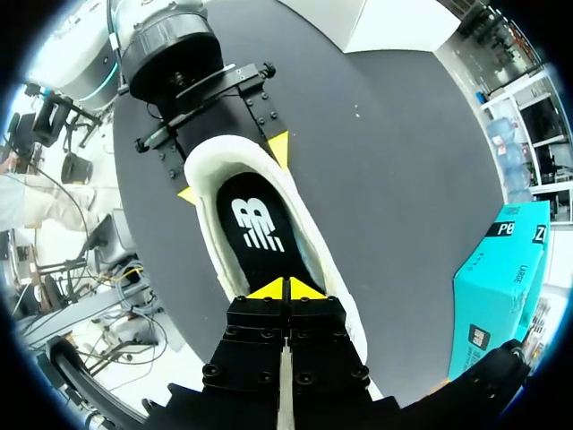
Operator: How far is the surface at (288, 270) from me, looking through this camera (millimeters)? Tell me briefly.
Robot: It's 162 millimetres away.
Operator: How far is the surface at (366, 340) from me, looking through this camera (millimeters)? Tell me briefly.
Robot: It's 203 millimetres away.
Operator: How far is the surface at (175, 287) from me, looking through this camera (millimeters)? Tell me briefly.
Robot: It's 199 millimetres away.
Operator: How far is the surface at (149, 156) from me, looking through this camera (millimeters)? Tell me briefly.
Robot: It's 201 millimetres away.
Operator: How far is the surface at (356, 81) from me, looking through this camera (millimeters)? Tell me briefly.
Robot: It's 215 millimetres away.
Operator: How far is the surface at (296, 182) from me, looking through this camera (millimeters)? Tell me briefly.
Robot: It's 207 millimetres away.
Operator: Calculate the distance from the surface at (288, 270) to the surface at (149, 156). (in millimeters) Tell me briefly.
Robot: I'd say 233 millimetres.
